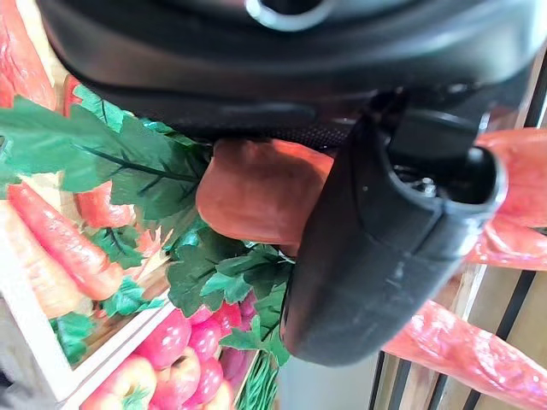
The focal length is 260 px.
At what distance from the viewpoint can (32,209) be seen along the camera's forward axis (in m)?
0.17

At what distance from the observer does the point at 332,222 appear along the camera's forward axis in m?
0.06

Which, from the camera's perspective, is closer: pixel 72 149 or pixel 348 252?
pixel 348 252

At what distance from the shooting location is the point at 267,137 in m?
0.07

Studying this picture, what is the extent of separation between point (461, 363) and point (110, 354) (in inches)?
10.75

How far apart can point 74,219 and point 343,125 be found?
0.783ft

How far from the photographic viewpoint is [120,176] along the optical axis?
0.10 metres

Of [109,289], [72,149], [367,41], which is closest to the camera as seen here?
[367,41]

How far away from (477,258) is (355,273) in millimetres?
80

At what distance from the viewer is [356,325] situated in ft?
0.24

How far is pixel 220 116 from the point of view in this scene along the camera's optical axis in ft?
0.21

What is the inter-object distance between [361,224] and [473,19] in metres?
0.04

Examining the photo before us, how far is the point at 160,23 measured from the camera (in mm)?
42

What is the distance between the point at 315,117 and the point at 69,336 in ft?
0.88

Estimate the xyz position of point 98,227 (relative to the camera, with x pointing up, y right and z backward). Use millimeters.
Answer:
(-10, -166, -228)

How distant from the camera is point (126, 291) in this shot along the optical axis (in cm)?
25.9

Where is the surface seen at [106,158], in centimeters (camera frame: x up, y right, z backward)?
(2.1, -6.5, -9.3)

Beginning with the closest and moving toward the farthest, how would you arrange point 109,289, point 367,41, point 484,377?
point 367,41, point 484,377, point 109,289

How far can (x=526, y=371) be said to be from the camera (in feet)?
0.38

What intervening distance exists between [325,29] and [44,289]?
249 millimetres

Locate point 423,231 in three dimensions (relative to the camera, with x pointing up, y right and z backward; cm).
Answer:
(-0.3, 2.8, -5.3)

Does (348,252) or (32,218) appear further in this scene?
(32,218)

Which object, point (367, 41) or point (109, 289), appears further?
point (109, 289)
